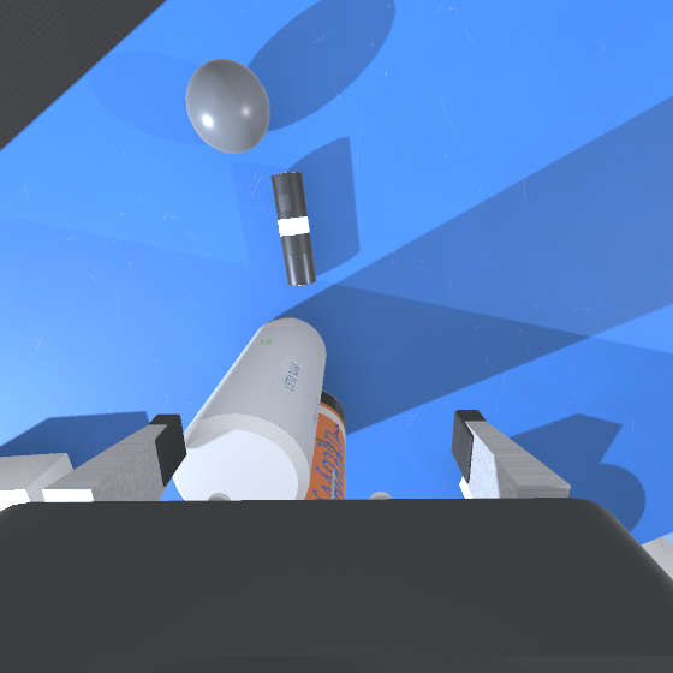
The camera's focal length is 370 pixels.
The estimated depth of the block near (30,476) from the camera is 272 millimeters.
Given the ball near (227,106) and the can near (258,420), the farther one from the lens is the ball.
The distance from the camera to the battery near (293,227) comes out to 220 millimeters.
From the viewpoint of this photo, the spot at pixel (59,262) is 249 millimeters away.
